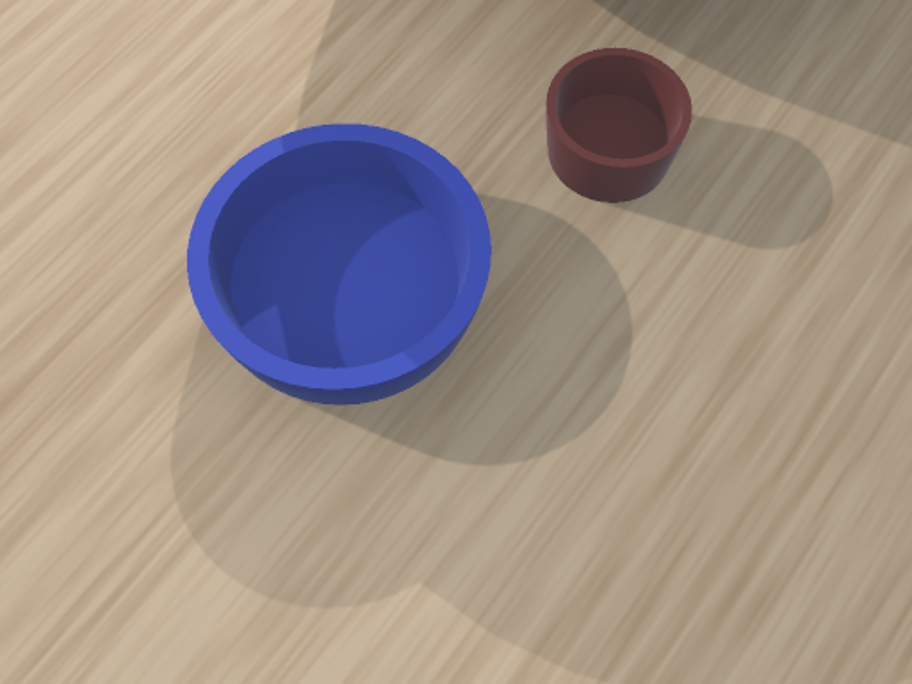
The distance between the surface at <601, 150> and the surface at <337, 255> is 7 cm.
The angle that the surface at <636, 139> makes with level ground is 0 deg.
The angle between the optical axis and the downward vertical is 25 deg.
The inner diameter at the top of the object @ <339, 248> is 6 cm.
